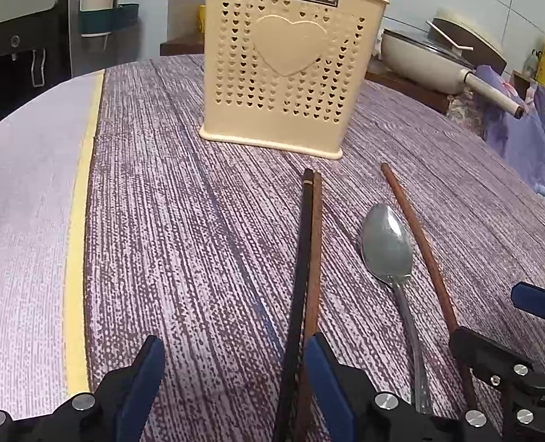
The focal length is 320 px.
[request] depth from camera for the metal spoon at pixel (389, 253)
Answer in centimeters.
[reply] 17.7 cm.
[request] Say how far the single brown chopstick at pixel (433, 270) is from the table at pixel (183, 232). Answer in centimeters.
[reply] 16.2 cm.
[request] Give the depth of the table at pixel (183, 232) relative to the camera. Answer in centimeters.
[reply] 18.2 cm.
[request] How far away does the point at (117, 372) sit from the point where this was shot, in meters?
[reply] 0.079 m.
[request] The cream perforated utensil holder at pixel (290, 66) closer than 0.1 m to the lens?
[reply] Nope.
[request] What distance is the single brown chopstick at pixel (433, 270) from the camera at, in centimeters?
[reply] 19.2 cm.
